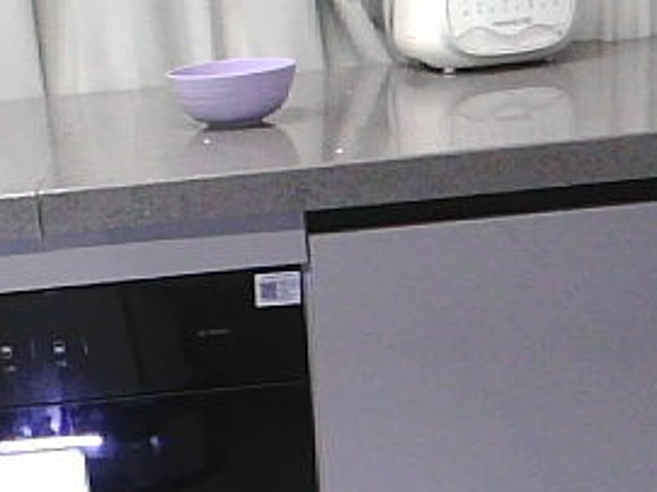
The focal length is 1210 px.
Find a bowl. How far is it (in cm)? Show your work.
Pixel: (229, 93)
Endpoints: (175, 93), (287, 93)
Size in pixels = 287 - 175 = 112 px
Actual size ≈ 11.3 cm
Distance = focal length × actual size / size in pixels = 1210 × 11.3 / 112 = 122.1 cm
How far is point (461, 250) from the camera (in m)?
1.063
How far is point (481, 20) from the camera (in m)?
1.418
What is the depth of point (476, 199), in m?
1.051
